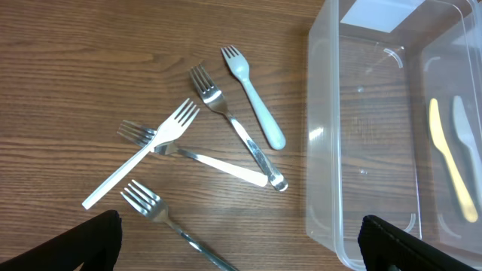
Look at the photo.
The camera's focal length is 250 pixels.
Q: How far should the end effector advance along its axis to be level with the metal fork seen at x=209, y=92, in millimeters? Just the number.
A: 236
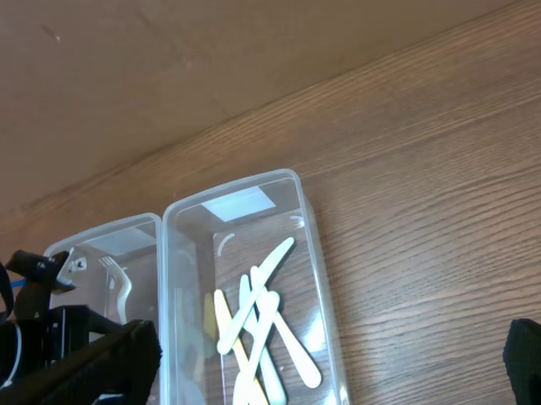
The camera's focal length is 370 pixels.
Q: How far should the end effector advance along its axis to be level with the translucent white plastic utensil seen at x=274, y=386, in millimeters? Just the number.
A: 234
